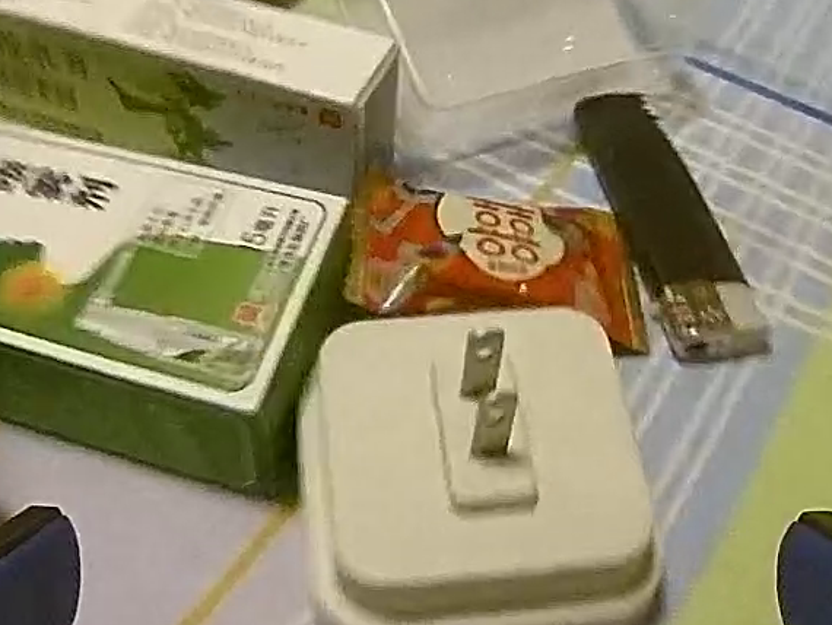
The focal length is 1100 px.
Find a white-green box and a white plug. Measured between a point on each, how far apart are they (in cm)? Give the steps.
White-green box: pixel (110, 54), depth ≈ 25.2 cm
White plug: pixel (475, 497), depth ≈ 18.1 cm
Offset across the image ≈ 12.2 cm
Depth offset = 25.2 - 18.1 = 7.1 cm
Distance = √(offset across the image² + depth offset²) = √(12.2² + 7.1²) = 14.1 cm
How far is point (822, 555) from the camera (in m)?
0.12
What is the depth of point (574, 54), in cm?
30.5
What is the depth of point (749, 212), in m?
0.27
